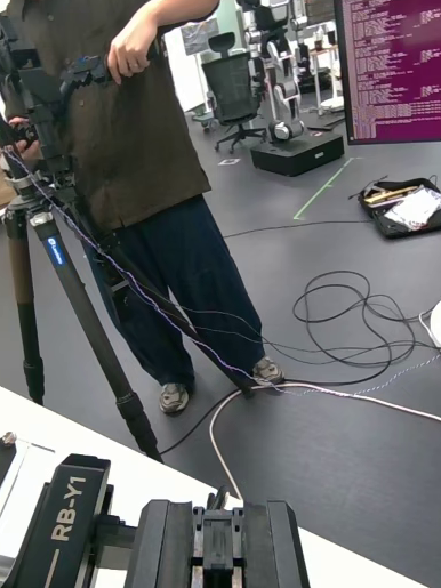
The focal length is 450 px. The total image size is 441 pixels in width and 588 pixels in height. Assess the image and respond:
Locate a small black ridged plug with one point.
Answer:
(218, 545)

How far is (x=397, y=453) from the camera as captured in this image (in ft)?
3.946

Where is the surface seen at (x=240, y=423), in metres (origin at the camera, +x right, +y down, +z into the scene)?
(0.067, 0.434, 1.505)

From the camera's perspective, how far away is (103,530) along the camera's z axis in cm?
21.2

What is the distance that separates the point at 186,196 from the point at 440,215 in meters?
1.612

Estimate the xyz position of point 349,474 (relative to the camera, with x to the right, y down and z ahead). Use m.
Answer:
(0.347, 0.488, 1.202)

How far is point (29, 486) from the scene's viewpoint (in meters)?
0.142

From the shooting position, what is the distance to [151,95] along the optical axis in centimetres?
119.7

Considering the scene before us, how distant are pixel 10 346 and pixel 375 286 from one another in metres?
2.058

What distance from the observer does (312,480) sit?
1.227 metres

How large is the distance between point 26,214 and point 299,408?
1.015m

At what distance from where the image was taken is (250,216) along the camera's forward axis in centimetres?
305.8

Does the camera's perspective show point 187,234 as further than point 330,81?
No

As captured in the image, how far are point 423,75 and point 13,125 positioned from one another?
118.7cm

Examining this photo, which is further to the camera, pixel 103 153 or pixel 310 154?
pixel 310 154

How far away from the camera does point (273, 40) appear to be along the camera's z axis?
3519mm

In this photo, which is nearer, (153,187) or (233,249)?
(153,187)

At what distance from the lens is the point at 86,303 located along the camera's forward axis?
0.969 meters
